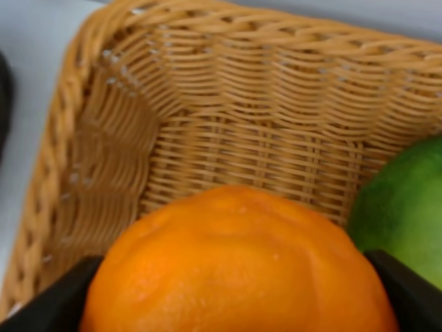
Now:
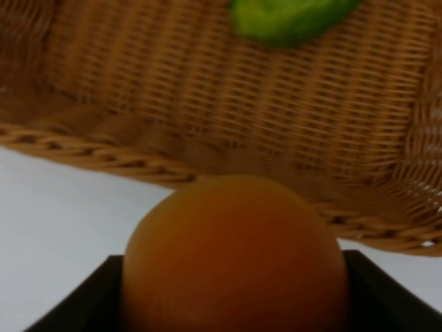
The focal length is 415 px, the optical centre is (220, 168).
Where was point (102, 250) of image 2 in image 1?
out of view
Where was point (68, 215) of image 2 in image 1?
out of view
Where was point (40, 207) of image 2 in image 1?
out of view
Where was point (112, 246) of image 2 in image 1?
out of view
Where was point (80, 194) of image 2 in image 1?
out of view
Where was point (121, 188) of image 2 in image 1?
out of view
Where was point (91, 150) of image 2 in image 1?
out of view
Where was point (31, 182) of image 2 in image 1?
out of view
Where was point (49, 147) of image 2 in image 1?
out of view
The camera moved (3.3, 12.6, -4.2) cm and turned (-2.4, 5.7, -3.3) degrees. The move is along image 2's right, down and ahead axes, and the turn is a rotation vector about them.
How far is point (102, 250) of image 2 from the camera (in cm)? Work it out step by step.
Same point in image 1: out of view, so can't triangulate
Estimated depth ≈ 27.1 cm
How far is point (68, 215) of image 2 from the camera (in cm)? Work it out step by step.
Same point in image 1: out of view, so can't triangulate
Estimated depth ≈ 27.0 cm
